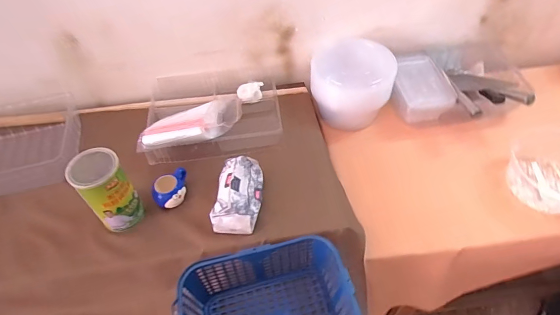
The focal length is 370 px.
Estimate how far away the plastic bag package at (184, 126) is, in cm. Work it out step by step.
Opposite edges: (139, 145), (242, 109)
Actual size ≈ 28.4 cm
Size in pixels = √((242 − 139)² + (145 − 109)²) = 109 px
Distance from the camera = focal length × actual size / size in pixels = 370 × 28.4 / 109 = 96.4 cm
